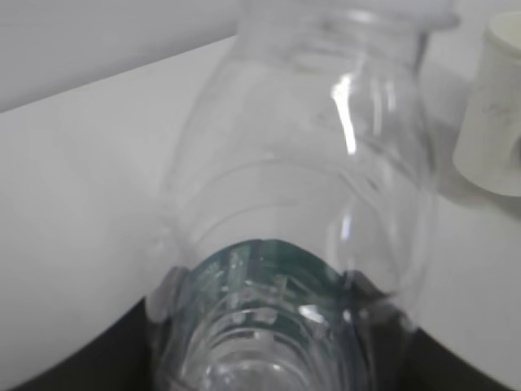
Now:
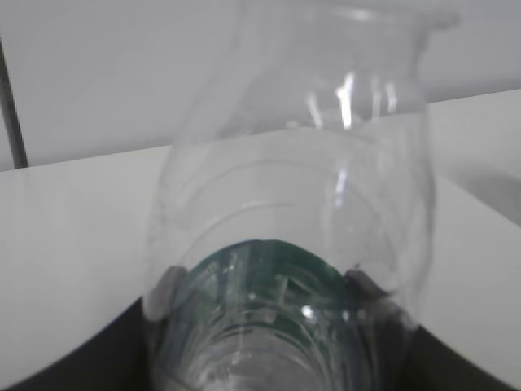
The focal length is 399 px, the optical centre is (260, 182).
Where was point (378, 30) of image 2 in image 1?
out of view
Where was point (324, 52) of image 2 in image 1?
out of view
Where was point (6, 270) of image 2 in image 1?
out of view
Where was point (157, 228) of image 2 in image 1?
[101, 181]
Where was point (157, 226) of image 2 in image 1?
[101, 180]
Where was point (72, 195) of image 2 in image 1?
[13, 158]
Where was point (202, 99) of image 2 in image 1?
[125, 35]
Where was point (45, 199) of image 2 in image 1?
out of view
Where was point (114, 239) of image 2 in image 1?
[62, 199]
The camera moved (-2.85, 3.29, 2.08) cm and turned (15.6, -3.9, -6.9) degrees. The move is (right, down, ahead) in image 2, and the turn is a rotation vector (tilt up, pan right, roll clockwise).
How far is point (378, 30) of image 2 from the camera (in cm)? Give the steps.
In image 1: out of view, so can't triangulate
Depth by eye ≈ 40.9 cm
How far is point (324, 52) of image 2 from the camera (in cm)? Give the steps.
In image 1: out of view, so can't triangulate
Depth by eye ≈ 38.8 cm
